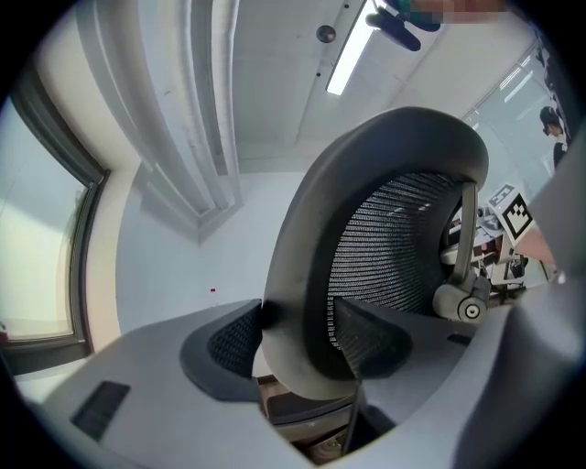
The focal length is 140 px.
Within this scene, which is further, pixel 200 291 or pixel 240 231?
pixel 240 231

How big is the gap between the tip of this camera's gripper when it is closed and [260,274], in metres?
1.332

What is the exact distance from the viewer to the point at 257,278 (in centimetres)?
132.1

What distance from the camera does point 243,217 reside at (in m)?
1.541

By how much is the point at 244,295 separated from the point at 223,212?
3.136 feet

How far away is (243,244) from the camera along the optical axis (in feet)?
4.682

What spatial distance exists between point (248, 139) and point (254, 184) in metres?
0.965

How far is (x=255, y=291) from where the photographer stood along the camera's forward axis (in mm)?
1269

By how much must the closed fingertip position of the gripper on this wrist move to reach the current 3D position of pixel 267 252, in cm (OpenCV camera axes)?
(-29.1, 15.3, 133.4)

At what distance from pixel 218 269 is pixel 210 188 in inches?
31.82

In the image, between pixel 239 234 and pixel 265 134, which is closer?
pixel 239 234

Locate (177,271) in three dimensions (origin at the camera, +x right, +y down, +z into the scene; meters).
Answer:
(-0.893, 0.295, 0.848)

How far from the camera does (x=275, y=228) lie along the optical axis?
1561mm

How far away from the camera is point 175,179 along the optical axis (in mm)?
889

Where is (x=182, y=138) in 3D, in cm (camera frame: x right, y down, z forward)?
(-71.8, -60.7, 64.0)

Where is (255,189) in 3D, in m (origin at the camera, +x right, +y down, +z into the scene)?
(-0.501, -0.572, 1.719)

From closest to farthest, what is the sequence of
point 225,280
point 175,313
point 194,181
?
point 175,313
point 194,181
point 225,280

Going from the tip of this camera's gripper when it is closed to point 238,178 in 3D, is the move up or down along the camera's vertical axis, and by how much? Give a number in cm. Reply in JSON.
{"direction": "up", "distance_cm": 55.3}

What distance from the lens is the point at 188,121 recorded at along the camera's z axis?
0.542 m

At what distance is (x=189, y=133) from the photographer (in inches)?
24.29

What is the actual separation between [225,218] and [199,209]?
0.334 meters

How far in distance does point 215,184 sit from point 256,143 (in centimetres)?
146.7

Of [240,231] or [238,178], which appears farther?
[240,231]

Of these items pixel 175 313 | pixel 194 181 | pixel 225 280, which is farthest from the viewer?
pixel 225 280

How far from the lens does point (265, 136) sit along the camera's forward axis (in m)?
2.002

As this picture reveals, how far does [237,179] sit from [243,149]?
128.8cm
